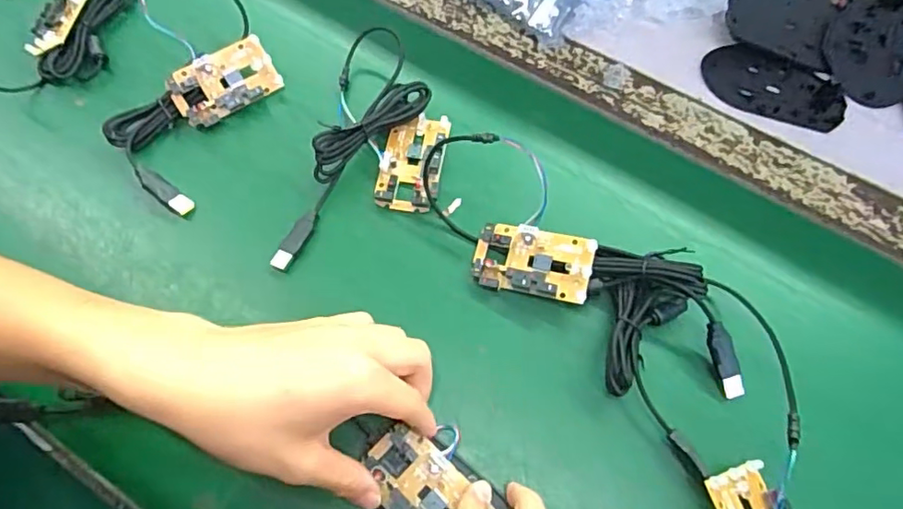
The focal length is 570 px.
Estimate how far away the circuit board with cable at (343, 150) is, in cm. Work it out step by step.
Opposite edges: (386, 27), (286, 271)
Real size ~ 19.1 cm
Size in the image = sqrt((386 - 286)**2 + (271 - 27)**2) = 264 px
Distance = focal length * real size / size in the image = 570 * 19.1 / 264 = 41.2 cm
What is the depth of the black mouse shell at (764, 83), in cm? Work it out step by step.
Opposite edges: (701, 61), (844, 115)
Real size ~ 12.3 cm
Size in the image = sqrt((844 - 701)**2 + (115 - 61)**2) = 153 px
Distance = focal length * real size / size in the image = 570 * 12.3 / 153 = 45.8 cm
